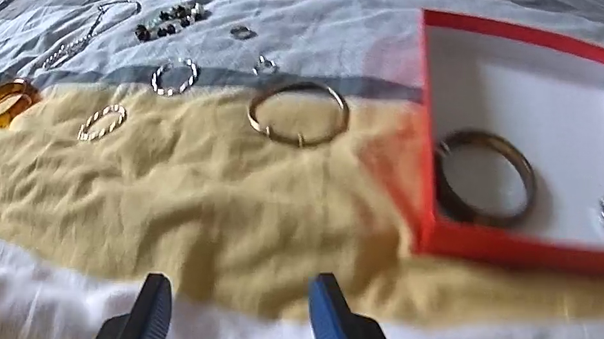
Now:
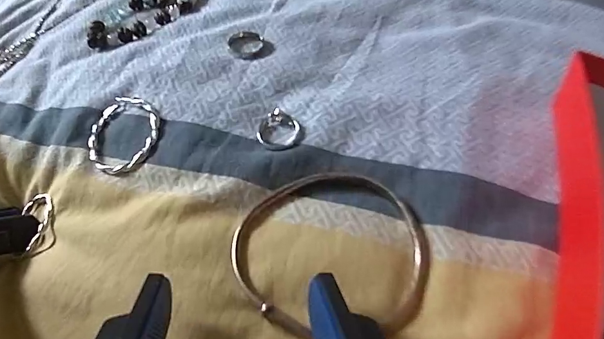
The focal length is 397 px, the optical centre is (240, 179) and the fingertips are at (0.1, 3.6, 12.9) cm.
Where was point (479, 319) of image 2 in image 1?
[379, 128]
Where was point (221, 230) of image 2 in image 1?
[240, 107]
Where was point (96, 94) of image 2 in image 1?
[152, 59]
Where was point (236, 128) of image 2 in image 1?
[241, 68]
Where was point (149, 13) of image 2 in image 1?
[174, 21]
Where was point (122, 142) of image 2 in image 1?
[174, 80]
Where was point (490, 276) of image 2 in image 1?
[382, 113]
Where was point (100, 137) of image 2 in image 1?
[159, 79]
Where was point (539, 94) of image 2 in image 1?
[414, 42]
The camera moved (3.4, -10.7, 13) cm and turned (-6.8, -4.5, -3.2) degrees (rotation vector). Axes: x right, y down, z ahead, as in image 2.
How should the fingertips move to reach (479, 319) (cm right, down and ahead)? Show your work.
In image 1: (379, 128)
Lens distortion: too large to triangulate
Depth ≈ 11.2 cm
Right of the camera ≈ 8.2 cm
Down from the camera ≈ 4.8 cm
Offset = (right, down, depth) - fingertips = (8.2, 4.8, 11.2) - (0.1, 3.6, 12.9) = (8.1, 1.2, -1.7) cm
Between the fingers? no
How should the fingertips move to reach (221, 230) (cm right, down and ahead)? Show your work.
In image 1: (240, 107)
Lens distortion: small
With the camera's turn undone = (240, 107) rotated by (6.8, 4.5, 3.2) degrees = (277, 58)
Parallax in y = 58 - 230 = -172 px
Pixels from centre = 58 - 179 = -121 px
Depth = (focal length · move down - pixels from centre · move ahead) / parallax = (397 · (-10.7) - (-121) · 13) / (-172) = (-4247.9 - (-1573)) / (-172) = -2674.9 / (-172) = 15.6 cm
Right of the camera = (x - centre x) · depth / focal length = (221 - 240) · 15.6 / 397 = -0.7 cm
Down from the camera = (y - centre y) · depth / focal length = (230 - 179) · 15.6 / 397 = 2.0 cm
Offset = (right, down, depth) - fingertips = (-0.7, 2.0, 15.6) - (0.1, 3.6, 12.9) = (-0.8, -1.6, 2.7) cm
Between the fingers? no
